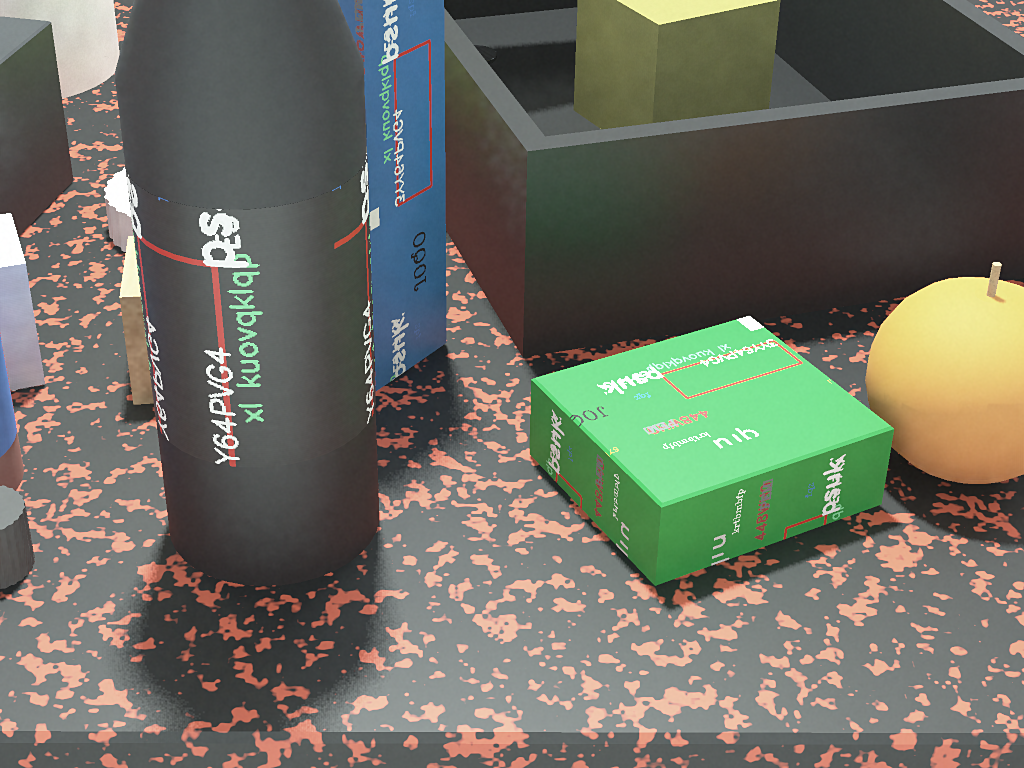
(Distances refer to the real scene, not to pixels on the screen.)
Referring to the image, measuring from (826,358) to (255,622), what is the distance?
0.720 feet

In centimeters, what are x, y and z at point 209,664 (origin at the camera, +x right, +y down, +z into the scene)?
(-7.8, 7.2, 43.5)

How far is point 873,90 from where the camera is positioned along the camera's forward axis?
2.285ft

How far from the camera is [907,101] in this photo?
55.6cm

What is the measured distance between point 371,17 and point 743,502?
0.171 meters

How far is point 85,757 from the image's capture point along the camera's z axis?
0.417 m

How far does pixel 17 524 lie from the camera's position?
0.454m

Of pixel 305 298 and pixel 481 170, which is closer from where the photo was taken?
pixel 305 298

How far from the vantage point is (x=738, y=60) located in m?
0.677

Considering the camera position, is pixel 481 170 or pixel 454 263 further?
pixel 454 263

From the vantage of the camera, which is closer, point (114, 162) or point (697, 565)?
point (697, 565)

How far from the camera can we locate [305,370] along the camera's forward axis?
428mm

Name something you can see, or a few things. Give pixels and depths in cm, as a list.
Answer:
- box [707, 446]: 47.1 cm

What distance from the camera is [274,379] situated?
42.6 centimetres

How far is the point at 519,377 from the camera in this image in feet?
1.808

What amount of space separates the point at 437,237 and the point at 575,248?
45 mm

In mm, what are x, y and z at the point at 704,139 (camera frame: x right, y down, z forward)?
(61, -78, 538)

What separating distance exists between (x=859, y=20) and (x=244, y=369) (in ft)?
1.235
